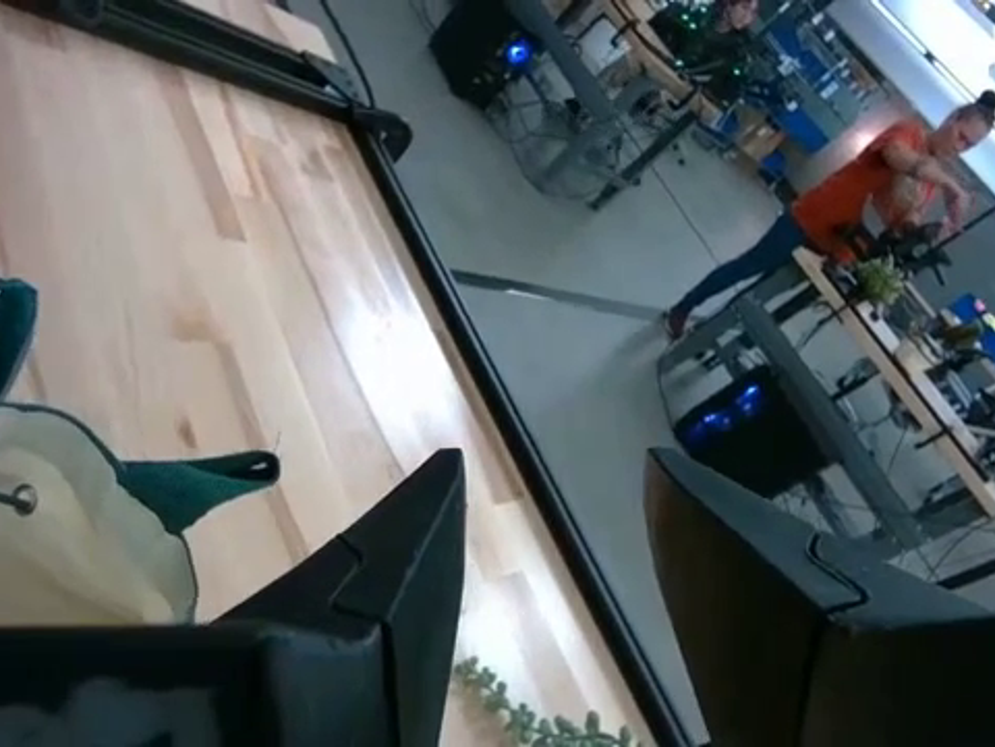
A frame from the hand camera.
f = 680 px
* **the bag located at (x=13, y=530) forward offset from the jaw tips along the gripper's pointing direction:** 8.8 cm.
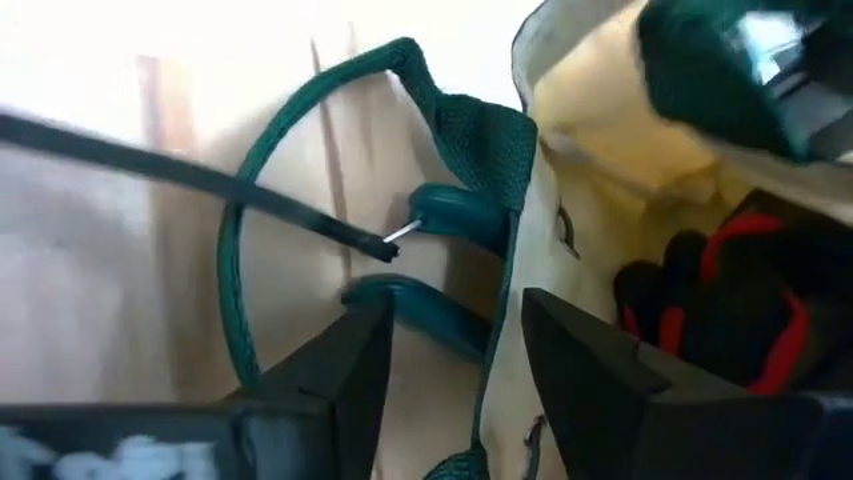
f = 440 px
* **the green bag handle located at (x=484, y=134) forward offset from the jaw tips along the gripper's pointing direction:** 2.6 cm.
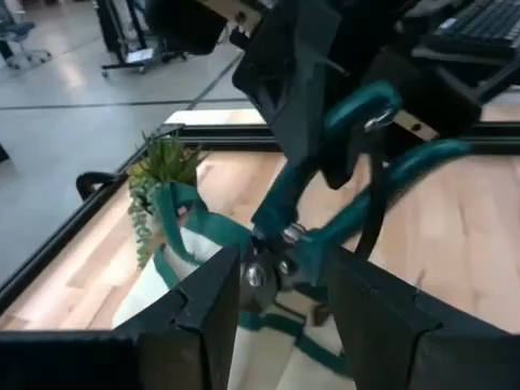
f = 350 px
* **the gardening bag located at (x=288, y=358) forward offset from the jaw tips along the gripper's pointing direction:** 16.7 cm.
